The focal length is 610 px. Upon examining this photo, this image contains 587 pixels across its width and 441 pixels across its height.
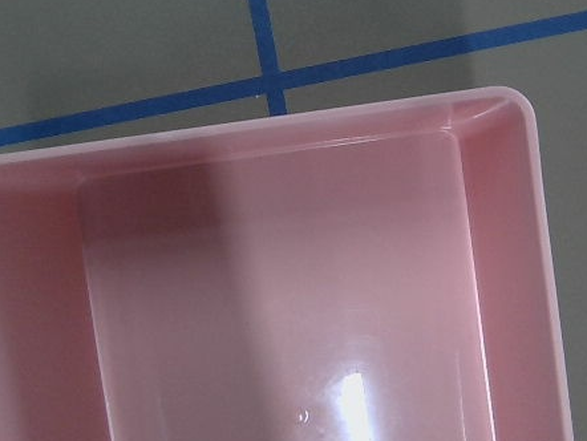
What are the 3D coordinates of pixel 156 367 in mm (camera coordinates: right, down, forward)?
(-80, 85, 366)

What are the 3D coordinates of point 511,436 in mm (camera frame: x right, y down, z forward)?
(117, 115, 330)

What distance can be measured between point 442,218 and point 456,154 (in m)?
0.037

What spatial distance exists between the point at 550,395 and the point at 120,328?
235 mm

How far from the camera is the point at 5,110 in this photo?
36.0 cm

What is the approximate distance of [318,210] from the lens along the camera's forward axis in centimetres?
35.0

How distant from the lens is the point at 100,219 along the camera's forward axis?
35.9 cm

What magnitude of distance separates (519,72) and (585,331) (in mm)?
152

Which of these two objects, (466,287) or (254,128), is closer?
(254,128)

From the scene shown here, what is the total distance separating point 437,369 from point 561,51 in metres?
0.193

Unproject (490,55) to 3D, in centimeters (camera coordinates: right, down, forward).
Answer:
(11.0, -9.3, 33.6)

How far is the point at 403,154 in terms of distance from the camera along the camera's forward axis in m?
0.343

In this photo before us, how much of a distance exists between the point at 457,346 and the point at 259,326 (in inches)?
4.49

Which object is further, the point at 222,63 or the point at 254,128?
the point at 222,63

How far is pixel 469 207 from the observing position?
340mm

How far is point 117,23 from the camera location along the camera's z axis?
35.0cm

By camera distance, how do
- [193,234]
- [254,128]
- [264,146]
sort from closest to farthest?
[254,128] < [264,146] < [193,234]

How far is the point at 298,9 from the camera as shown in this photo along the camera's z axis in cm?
34.2

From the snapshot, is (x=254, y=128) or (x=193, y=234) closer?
(x=254, y=128)

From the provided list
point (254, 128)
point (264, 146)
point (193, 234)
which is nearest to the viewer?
point (254, 128)

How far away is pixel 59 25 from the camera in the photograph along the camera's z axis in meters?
0.353

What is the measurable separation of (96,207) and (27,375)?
101 mm

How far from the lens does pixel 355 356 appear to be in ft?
1.169
